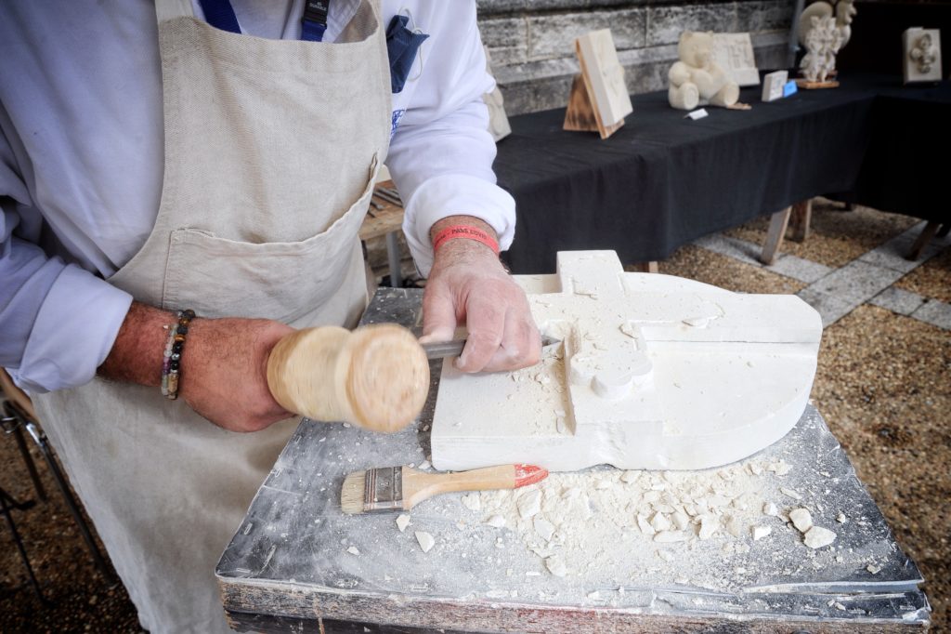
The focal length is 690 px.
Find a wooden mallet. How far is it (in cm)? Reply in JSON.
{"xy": [351, 375], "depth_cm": 59.3}
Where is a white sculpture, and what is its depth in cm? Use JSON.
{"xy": [634, 377], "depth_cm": 72.0}
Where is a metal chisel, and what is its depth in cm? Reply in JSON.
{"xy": [462, 343], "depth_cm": 73.9}
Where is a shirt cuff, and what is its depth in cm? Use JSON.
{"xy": [71, 331], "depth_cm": 64.3}
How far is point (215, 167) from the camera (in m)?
0.676
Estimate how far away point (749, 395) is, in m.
0.737
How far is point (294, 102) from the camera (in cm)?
68.9
